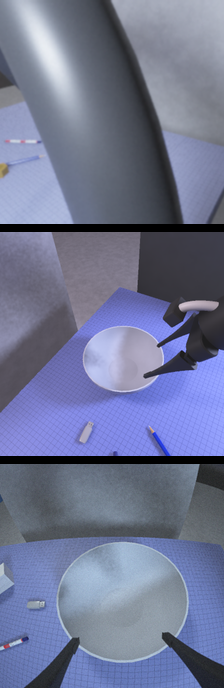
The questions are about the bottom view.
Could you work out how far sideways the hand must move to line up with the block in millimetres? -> left: 274 millimeters
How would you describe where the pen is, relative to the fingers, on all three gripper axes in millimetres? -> left: 217 millimeters, then down: 78 millimeters, then forward: 76 millimeters
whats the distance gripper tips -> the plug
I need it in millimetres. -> 205 millimeters
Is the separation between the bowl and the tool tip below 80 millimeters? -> nope
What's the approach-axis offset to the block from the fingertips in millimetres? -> 131 millimeters
